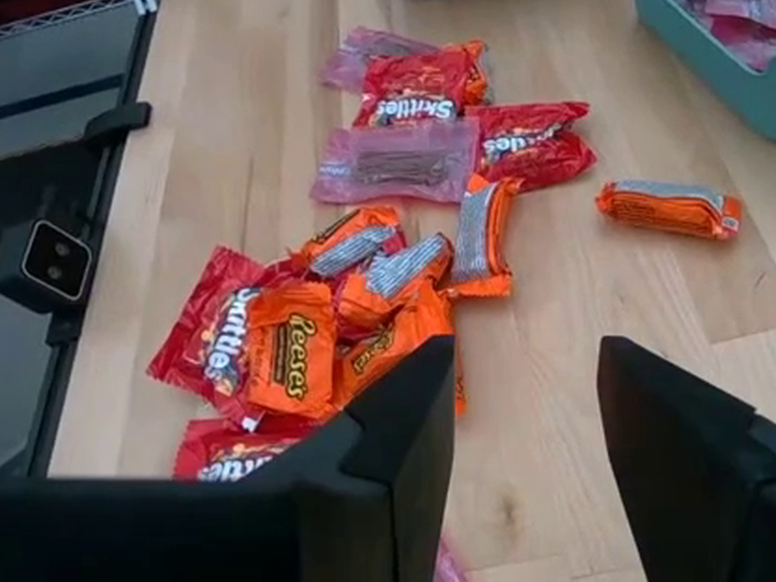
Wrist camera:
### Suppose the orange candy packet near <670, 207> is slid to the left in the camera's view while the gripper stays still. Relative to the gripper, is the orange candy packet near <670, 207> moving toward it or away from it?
Toward it

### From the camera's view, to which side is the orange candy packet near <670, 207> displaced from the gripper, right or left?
Right

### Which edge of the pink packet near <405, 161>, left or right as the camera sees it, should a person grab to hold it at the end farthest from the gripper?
Left

